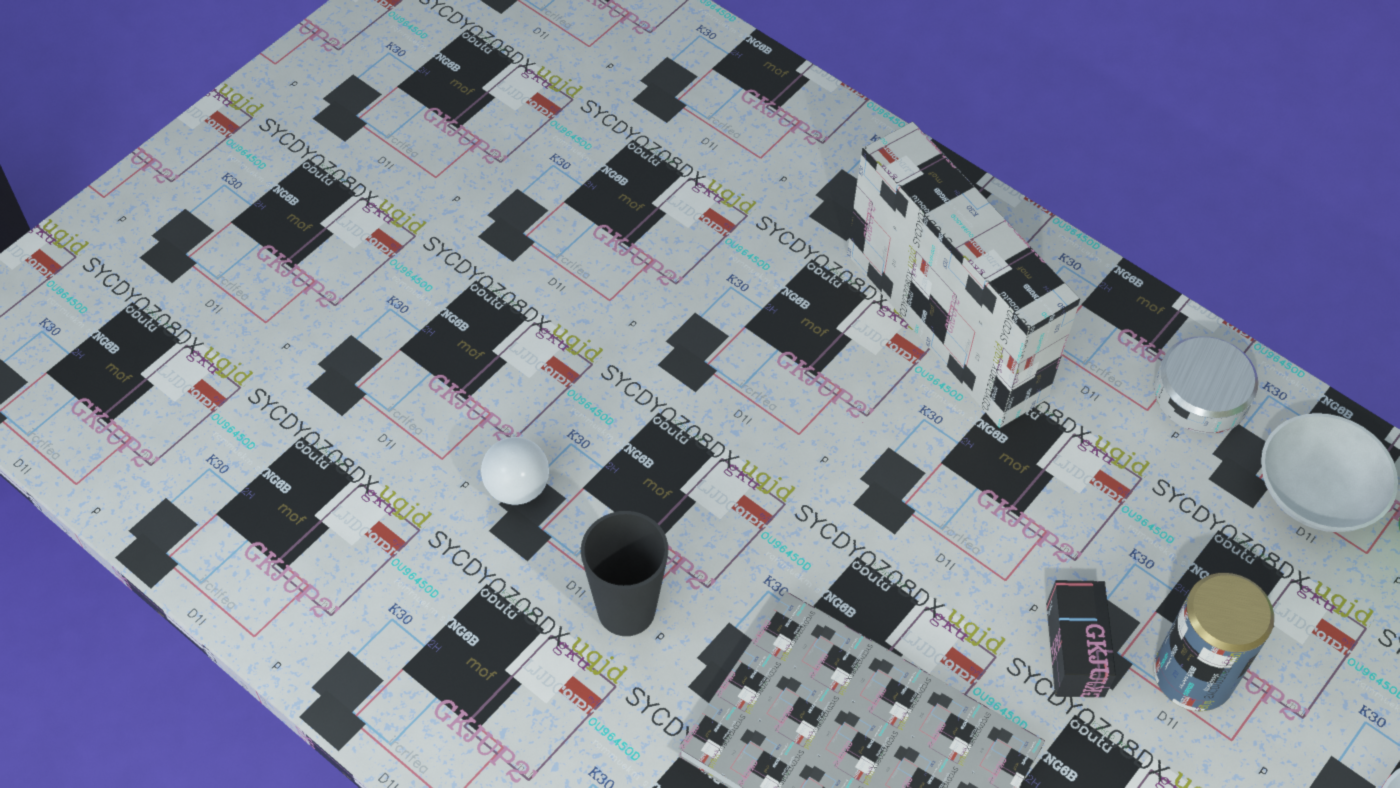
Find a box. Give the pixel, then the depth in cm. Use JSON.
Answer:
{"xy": [1080, 639], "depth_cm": 149.9}

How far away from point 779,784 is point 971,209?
1.648 feet

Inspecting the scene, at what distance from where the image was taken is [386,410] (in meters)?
1.653

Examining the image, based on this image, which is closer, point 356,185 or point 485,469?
point 485,469

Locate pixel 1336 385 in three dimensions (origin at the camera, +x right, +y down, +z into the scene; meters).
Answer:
(0.813, -0.011, 2.414)

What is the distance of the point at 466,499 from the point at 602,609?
179mm

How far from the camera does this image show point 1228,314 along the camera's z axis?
2470 mm

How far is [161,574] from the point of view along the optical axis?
1564 mm

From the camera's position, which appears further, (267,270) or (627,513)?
(267,270)

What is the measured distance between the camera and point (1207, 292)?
2.489 m

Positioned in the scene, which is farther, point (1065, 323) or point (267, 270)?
point (267, 270)

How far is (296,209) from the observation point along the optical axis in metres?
1.768

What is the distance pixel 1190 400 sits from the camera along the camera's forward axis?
163.2cm

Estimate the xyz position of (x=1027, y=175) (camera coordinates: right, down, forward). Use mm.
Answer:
(448, -299, 2588)

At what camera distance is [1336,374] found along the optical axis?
242.3 centimetres

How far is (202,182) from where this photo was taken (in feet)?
5.850

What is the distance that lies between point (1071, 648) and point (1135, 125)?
1.319 meters

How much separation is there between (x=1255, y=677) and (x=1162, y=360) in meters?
0.291
